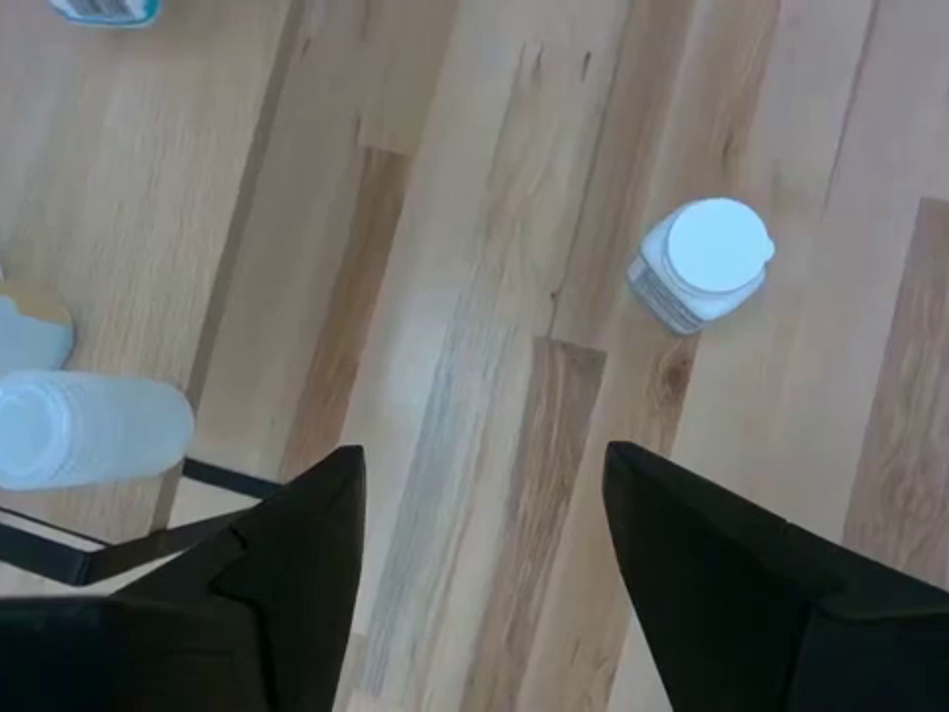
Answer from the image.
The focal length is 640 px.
Tell me the width of the white cap located at column 720, row 248 in the real world. Answer in inches. Return JSON.

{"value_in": 1.6}

How far into the scene is the bottle located at column 70, row 428, counting from the camera, in inches? Return JSON.

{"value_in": 6.9}

